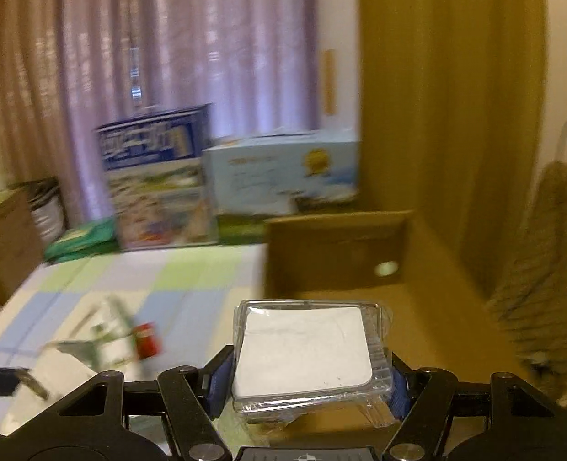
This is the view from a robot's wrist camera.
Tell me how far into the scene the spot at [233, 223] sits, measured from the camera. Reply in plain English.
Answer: Close to 67.2 centimeters.
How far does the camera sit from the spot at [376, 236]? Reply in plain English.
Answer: The camera is 48.9 centimeters from the spot at [376, 236].
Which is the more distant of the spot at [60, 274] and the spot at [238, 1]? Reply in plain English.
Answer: That's the spot at [238, 1].
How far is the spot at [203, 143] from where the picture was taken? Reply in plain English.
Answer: Its depth is about 60.2 centimeters.
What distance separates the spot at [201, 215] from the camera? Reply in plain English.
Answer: I'd estimate 66.8 centimeters.
